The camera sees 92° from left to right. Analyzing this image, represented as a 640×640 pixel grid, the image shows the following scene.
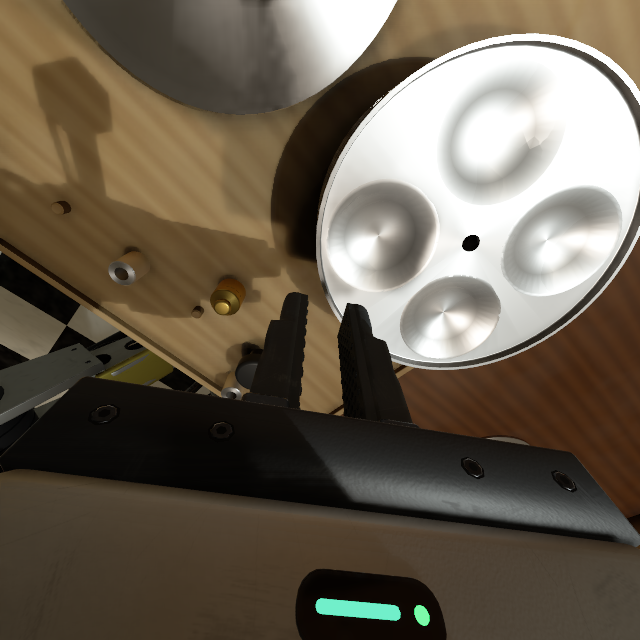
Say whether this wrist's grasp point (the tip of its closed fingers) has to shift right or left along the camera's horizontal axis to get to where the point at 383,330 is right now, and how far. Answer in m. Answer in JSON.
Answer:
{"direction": "right", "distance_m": 0.039}

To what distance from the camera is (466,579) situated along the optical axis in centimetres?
4.4

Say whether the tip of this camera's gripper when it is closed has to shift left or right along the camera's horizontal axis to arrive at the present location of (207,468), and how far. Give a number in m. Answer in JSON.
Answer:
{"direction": "left", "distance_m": 0.020}

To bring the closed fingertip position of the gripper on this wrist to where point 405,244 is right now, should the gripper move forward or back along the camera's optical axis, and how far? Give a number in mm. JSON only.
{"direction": "forward", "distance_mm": 24}

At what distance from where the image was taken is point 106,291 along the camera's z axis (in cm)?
24.0

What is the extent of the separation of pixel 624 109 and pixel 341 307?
0.159 metres

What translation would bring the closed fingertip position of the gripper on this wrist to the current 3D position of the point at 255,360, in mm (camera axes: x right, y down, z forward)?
(-53, 34, 89)

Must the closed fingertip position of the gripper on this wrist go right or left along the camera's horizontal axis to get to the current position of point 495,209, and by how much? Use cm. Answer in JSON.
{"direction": "right", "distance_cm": 8.9}

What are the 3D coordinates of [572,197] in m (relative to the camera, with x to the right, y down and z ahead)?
(0.131, -0.064, 0.159)

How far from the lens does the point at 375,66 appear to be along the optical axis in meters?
0.170

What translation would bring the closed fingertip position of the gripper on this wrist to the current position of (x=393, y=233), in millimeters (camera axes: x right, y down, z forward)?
(41, -48, 23)

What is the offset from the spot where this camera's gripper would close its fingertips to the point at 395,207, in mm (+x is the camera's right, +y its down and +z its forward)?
(39, -59, 13)

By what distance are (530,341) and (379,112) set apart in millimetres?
165

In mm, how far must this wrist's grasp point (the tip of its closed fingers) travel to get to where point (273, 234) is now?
94

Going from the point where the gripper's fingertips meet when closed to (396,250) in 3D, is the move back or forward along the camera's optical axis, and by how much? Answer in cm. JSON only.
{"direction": "forward", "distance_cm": 2.7}

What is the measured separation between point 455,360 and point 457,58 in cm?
16.3

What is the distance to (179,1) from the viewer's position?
139mm

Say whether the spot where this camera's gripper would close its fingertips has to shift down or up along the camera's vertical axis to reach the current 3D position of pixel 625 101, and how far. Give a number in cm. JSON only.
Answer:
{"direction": "up", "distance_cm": 9.5}

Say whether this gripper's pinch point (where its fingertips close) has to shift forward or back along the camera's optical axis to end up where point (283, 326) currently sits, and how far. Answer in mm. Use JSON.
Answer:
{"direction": "back", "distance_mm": 37}

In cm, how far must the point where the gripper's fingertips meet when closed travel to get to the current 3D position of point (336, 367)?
13.4
